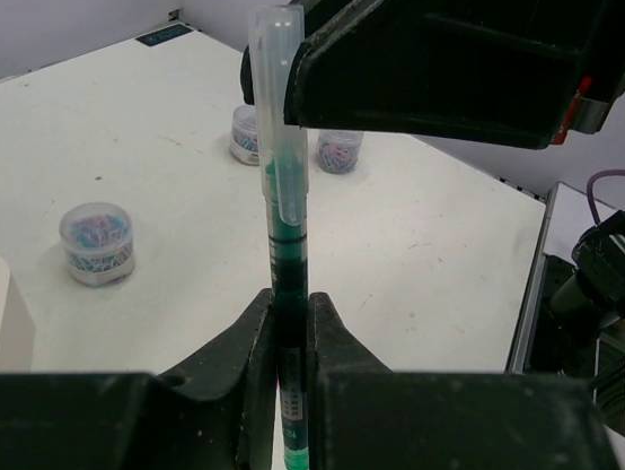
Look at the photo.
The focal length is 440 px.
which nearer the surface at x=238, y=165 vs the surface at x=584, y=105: The surface at x=584, y=105
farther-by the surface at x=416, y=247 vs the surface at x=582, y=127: 41.3 centimetres
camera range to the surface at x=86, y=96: 59.6 centimetres
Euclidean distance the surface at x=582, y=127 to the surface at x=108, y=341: 37.1 centimetres
